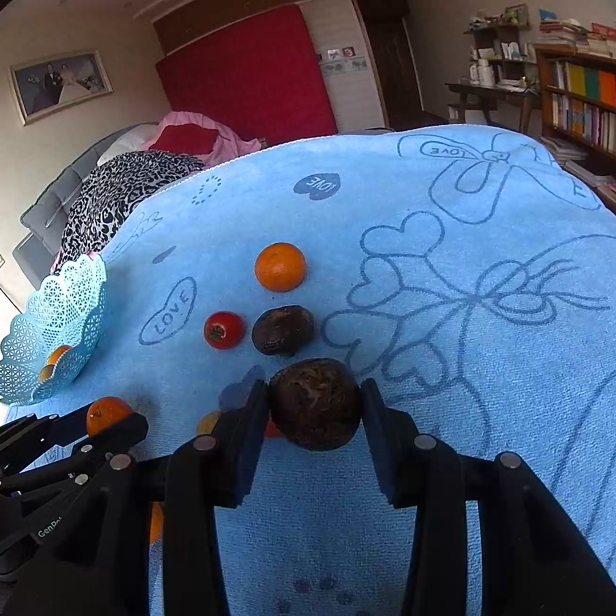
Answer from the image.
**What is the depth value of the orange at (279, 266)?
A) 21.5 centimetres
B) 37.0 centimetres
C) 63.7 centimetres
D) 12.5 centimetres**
A)

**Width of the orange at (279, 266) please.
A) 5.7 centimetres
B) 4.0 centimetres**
B)

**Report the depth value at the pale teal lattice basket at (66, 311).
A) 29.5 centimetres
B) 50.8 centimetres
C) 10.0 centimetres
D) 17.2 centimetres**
A)

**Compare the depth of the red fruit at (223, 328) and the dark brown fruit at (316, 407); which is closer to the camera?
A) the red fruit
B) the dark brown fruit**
B)

